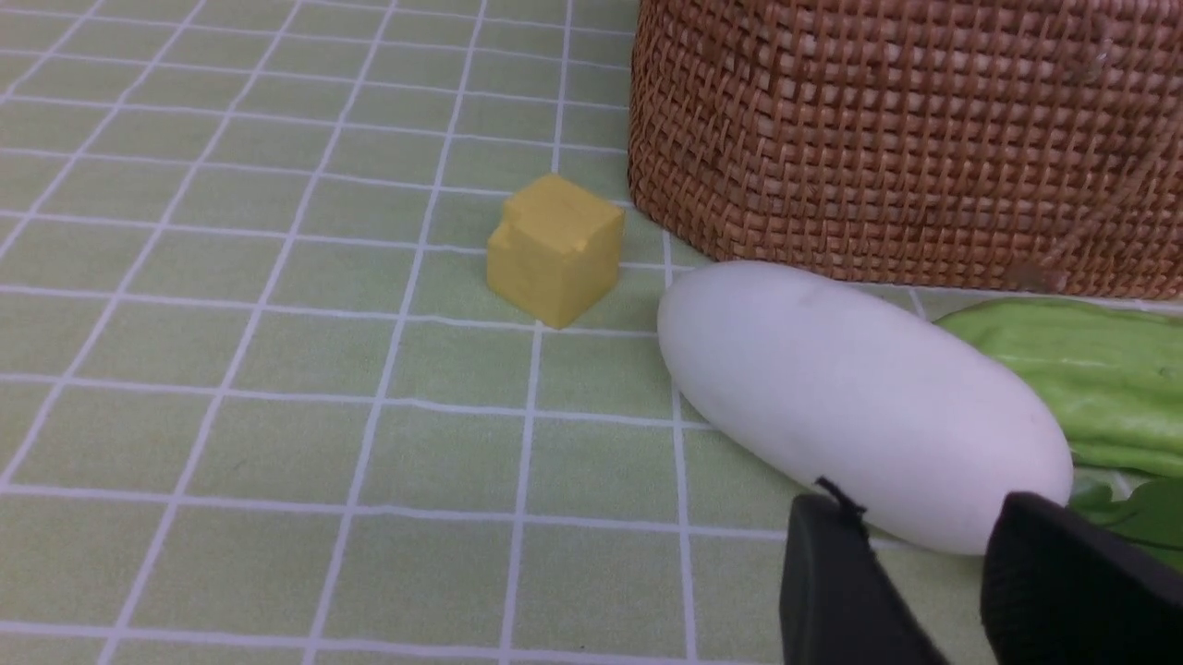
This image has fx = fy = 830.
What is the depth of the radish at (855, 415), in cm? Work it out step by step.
Actual size: about 5.1 cm
Opposite edges: (821, 476), (912, 314)
Apparent size = sqrt((912 - 821)^2 + (476 - 314)^2) = 186 px
Distance from the camera = focal length * actual size / apparent size = 830 * 5.1 / 186 = 22.8 cm
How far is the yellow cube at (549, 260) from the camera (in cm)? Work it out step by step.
Actual size: about 4.6 cm
Opposite edges: (524, 310), (586, 191)
Apparent size = sqrt((586 - 524)^2 + (310 - 191)^2) = 134 px
Distance from the camera = focal length * actual size / apparent size = 830 * 4.6 / 134 = 28.5 cm
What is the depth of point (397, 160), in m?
0.35
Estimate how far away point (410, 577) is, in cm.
21.9
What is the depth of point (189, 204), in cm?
31.9
